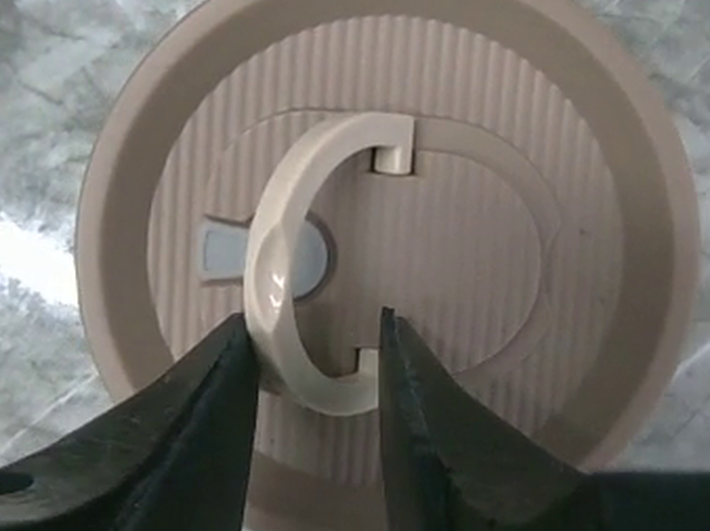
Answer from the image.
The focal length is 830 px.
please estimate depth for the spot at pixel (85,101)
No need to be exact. 16 cm
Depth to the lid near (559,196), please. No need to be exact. 15 cm
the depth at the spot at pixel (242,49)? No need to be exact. 15 cm
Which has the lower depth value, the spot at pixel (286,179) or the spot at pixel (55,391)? the spot at pixel (286,179)
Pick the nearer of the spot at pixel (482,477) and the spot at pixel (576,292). the spot at pixel (482,477)
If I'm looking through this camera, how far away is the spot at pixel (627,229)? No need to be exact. 15 cm
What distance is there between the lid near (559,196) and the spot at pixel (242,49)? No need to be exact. 6 cm
